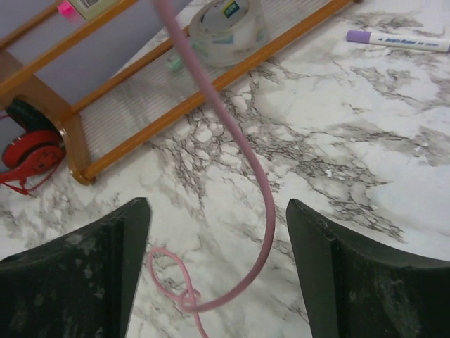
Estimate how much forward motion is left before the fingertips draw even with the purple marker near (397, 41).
approx. 254 mm
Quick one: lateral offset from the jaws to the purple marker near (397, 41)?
216 mm to the right
